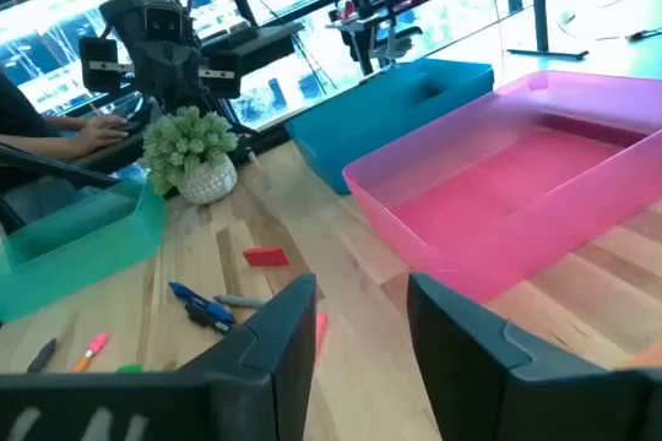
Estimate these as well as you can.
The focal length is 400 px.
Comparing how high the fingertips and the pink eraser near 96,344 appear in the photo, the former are higher.
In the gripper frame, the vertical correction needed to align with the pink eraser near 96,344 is 20.8 centimeters down.
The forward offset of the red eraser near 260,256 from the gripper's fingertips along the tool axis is 28.9 centimeters.
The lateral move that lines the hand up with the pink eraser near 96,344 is 25.2 centimeters to the left.
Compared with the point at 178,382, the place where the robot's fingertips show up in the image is higher.
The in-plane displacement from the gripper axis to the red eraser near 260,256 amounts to 8.4 centimeters to the left and 12.9 centimeters down.
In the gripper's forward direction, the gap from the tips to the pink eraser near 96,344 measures 24.1 centimeters.
